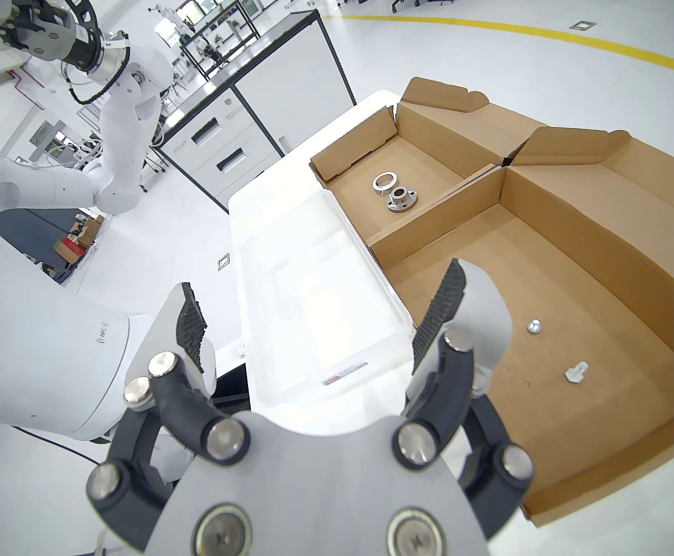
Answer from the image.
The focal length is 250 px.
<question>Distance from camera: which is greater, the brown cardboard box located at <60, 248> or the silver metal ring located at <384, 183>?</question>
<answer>brown cardboard box</answer>
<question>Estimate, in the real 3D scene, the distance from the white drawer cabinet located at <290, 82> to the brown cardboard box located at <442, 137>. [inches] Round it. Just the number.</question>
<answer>29</answer>
